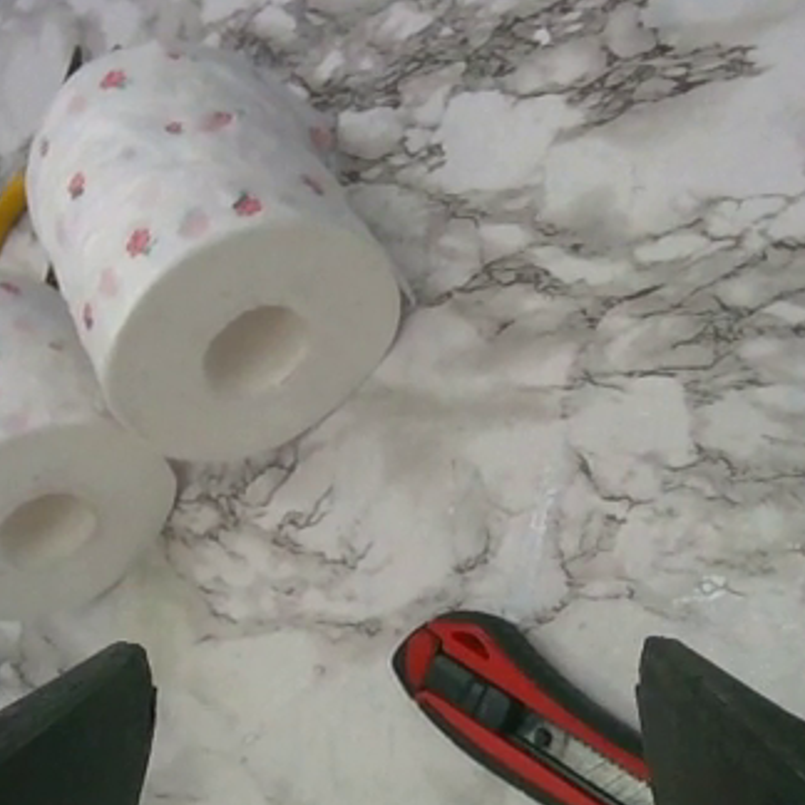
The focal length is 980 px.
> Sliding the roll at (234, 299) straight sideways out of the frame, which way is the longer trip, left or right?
Right.
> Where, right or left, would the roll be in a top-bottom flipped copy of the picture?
Left.
